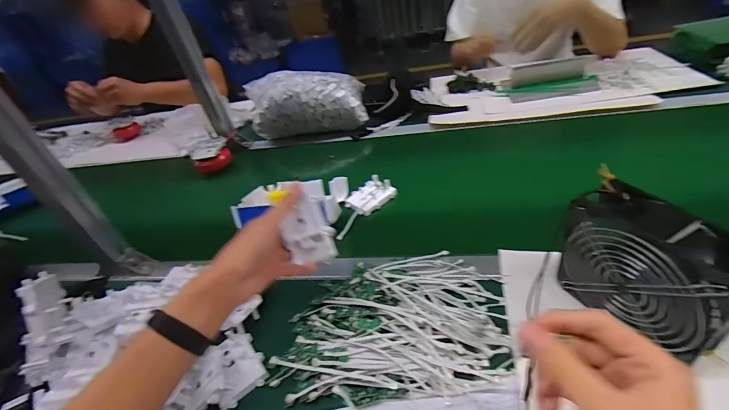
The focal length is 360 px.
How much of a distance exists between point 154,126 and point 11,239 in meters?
0.499

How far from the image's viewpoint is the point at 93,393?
28.6 cm

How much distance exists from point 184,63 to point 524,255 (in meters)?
0.771

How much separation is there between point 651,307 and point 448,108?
673 mm

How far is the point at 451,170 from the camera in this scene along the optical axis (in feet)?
3.582

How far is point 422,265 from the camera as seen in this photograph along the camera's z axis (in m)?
0.526

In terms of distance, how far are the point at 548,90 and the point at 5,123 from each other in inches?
39.79

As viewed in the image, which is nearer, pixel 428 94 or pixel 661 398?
pixel 661 398

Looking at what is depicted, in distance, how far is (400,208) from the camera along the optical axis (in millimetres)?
1064

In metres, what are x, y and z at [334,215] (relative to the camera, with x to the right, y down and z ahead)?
(-0.050, 0.018, 0.608)

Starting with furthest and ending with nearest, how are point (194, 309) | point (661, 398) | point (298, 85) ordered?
1. point (298, 85)
2. point (194, 309)
3. point (661, 398)

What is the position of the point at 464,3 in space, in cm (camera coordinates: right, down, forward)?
(31.4, -63.5, 113.0)

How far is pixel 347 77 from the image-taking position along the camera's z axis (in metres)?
0.908

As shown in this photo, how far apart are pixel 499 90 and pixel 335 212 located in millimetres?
592

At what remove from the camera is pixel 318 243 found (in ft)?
1.327

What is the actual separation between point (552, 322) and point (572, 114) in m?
0.741

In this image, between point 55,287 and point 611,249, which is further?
point 55,287

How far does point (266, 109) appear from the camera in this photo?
88.5 centimetres

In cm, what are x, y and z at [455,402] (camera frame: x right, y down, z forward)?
(9.5, 20.7, 37.6)

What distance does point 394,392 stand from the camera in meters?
0.389

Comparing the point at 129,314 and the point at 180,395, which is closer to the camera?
the point at 180,395

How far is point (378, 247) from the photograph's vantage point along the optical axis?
1.059 m

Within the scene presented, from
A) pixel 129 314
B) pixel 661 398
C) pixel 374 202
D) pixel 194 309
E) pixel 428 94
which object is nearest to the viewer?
pixel 661 398
